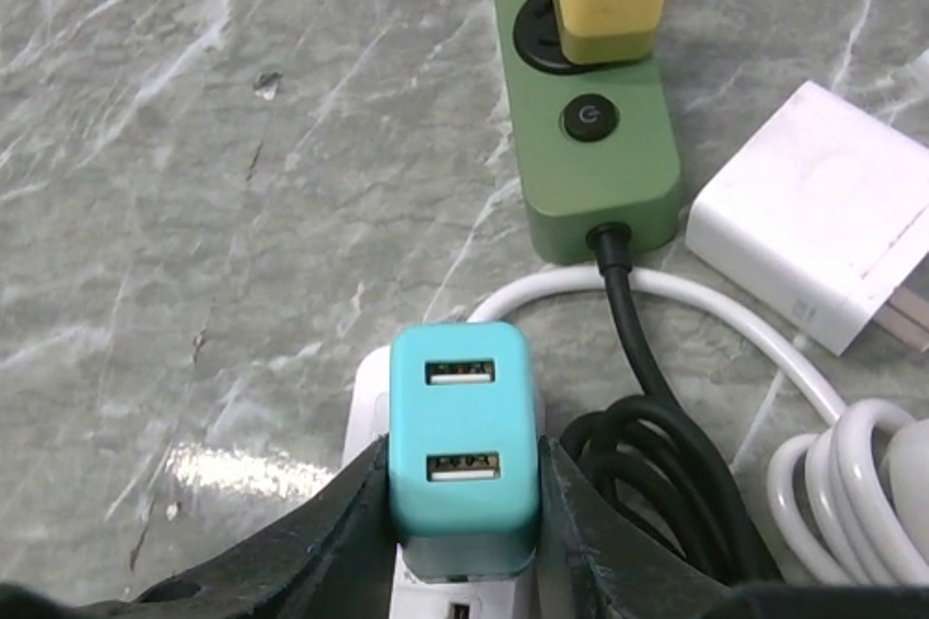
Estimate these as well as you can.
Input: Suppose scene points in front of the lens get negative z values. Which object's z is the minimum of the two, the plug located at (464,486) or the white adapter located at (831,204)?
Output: The white adapter
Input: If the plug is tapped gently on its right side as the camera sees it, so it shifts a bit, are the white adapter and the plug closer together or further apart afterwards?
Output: Further apart
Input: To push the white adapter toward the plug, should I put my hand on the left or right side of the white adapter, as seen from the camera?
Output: Right
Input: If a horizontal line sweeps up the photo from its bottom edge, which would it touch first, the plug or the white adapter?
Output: The plug
